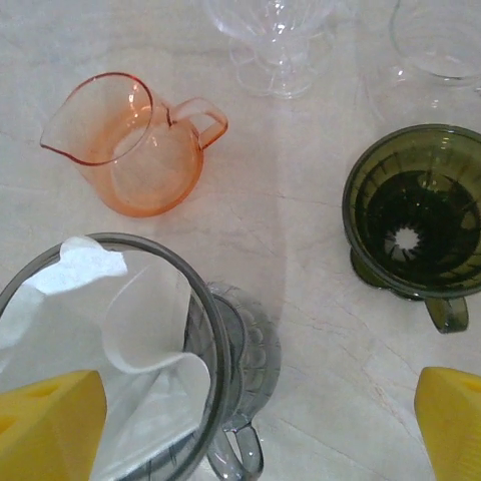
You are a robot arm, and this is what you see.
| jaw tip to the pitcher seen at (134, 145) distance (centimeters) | 32.2 |
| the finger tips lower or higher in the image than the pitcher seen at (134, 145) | lower |
